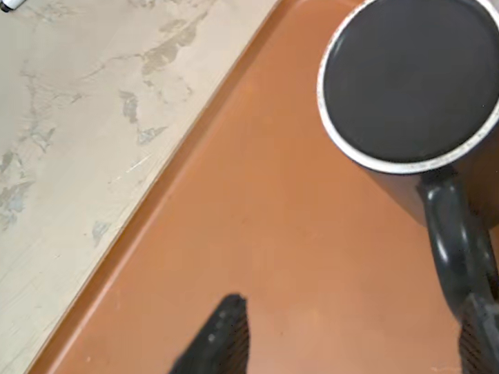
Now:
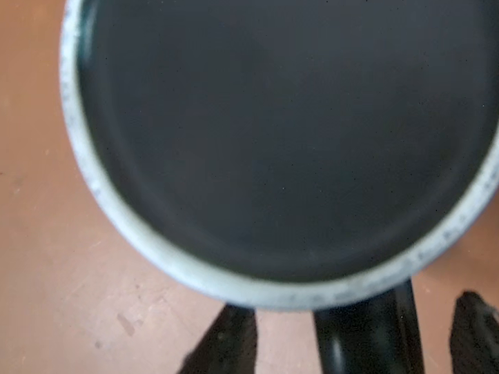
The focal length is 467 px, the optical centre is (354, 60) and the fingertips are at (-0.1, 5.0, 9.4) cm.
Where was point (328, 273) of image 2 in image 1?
[427, 159]
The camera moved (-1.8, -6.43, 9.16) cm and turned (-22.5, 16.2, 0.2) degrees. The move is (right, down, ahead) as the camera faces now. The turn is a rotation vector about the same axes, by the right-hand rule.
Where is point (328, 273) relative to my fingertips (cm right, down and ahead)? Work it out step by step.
In image 1: (427, 159)
Lens distortion: small
Without the rotation = (427, 159) rotated by (22.5, -16.2, -0.2) degrees = (292, -28)
Disparity in y = -28 - 273 = -301 px
Pixels from centre = -28 - 60 = -88 px
Depth = (focal length * move down - pixels from centre * move ahead) / disparity = (467 * (-6.43) - (-88) * 9.16) / (-301) = (-3002.81 - (-806.08)) / (-301) = -2196.73 / (-301) = 7.3 cm
Right of the camera: about -0.4 cm
Down from the camera: about 3.1 cm
From the fingertips = (right, down, depth) - fingertips = (-0.4, 3.1, 7.3) - (-0.1, 5.0, 9.4) = (-0.3, -1.9, -2.1) cm
Between the fingers? no
